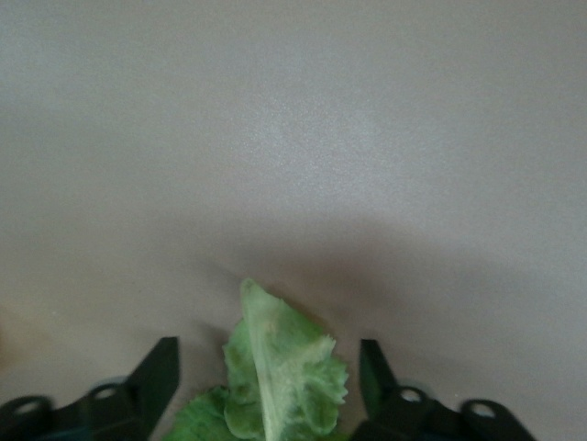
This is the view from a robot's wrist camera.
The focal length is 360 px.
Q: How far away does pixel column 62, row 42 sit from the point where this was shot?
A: Approximately 18.7 cm
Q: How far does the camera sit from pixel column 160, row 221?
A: Approximately 18.5 cm
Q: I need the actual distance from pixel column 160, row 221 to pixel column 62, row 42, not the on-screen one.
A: Approximately 10.9 cm
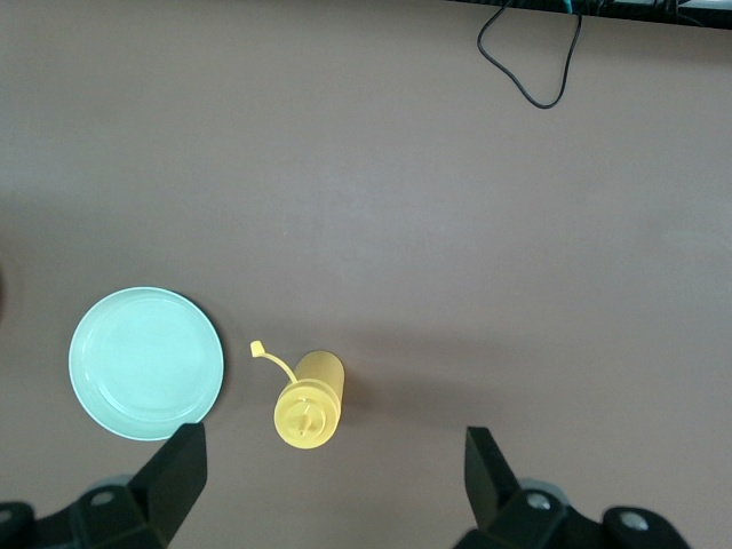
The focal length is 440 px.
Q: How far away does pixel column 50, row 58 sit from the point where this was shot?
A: Approximately 57.1 cm
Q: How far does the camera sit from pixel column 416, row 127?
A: Approximately 57.1 cm
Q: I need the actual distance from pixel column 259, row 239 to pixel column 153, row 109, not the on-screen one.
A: Approximately 21.9 cm
